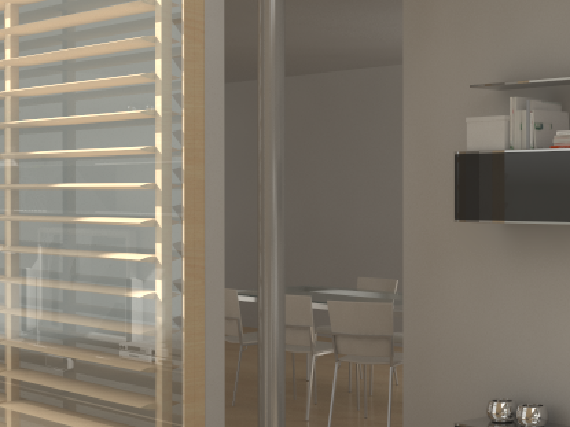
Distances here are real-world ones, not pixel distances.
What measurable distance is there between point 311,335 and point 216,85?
9.97ft

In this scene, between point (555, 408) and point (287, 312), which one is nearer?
point (555, 408)

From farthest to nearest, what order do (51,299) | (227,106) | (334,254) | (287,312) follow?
(227,106) → (334,254) → (287,312) → (51,299)

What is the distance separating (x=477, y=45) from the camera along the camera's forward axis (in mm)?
5618

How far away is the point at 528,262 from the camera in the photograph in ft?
17.7

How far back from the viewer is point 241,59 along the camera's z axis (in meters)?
11.4

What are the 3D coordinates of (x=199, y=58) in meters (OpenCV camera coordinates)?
(-0.35, -0.66, 5.24)

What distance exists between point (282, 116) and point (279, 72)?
0.19 meters

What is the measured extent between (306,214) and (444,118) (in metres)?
6.96

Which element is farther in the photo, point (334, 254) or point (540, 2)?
point (334, 254)

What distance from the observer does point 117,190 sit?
16.4ft

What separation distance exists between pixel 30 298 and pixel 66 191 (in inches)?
17.0

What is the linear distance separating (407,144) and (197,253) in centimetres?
133

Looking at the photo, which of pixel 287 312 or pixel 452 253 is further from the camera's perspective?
pixel 287 312

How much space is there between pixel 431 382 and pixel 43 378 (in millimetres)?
1947

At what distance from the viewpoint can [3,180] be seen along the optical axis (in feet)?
15.5

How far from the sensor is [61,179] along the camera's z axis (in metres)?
4.86

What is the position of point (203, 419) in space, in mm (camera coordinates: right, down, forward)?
(-337, 874, 5272)

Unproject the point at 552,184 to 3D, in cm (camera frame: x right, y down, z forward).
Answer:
(109, -12, 489)

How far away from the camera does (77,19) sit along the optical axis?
4.89 metres

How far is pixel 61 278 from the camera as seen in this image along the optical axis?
487 centimetres

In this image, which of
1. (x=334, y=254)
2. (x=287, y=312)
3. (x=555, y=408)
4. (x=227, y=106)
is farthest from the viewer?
(x=227, y=106)

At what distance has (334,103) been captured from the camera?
40.5ft
